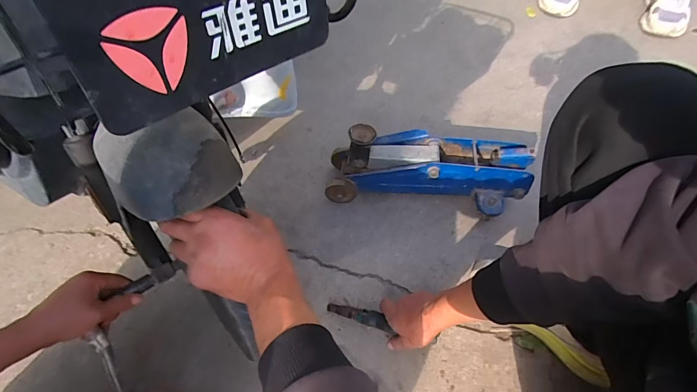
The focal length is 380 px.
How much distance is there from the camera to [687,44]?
118.5 cm

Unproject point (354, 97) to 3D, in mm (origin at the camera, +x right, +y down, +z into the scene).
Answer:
(16, -271, 1056)

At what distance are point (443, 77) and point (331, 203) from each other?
561 millimetres

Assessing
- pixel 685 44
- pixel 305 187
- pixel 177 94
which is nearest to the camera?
pixel 177 94

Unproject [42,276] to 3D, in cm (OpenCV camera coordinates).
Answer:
(-59.2, 15.6, 74.3)

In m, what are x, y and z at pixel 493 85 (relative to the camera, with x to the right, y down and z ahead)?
(0.408, -0.313, 1.084)

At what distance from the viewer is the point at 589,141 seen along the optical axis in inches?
14.03

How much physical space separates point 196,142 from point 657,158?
431mm

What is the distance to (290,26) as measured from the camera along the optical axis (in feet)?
0.845

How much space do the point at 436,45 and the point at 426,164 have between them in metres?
0.622

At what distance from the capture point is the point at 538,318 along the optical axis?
1.333 ft

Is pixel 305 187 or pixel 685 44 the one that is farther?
pixel 685 44

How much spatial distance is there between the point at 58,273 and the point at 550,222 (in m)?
0.858

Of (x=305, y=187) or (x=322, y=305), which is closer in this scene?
(x=322, y=305)

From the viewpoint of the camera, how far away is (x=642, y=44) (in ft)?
3.878

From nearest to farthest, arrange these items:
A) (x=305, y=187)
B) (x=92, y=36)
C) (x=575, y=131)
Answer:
(x=92, y=36) < (x=575, y=131) < (x=305, y=187)

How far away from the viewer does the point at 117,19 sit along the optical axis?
0.184 metres

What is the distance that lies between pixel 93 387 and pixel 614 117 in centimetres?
79.2

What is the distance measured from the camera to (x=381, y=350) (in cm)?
66.0

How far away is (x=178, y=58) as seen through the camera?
0.213 m

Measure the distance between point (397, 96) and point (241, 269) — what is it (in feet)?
2.601

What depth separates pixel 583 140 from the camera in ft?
1.185

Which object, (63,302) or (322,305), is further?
(322,305)
